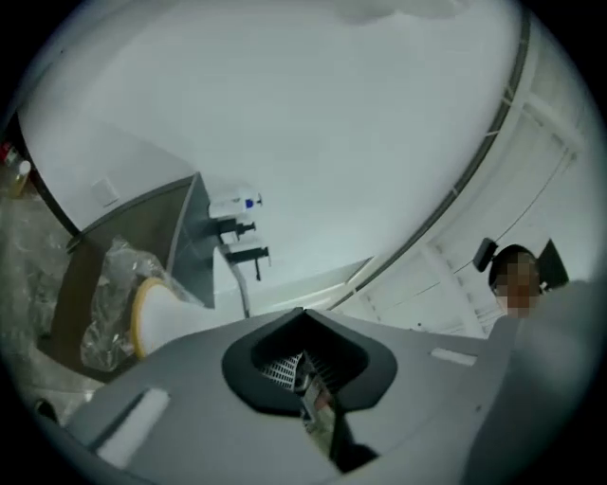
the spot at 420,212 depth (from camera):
106.6 centimeters
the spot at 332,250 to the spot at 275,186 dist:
68.2 centimeters
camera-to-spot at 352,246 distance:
109.7 centimeters
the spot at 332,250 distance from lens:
102.3 centimeters
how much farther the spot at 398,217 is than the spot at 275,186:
49.9 centimeters
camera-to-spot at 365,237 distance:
103.8 centimeters
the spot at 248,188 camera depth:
44.4 centimeters
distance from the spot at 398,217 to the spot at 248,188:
106.4 centimeters
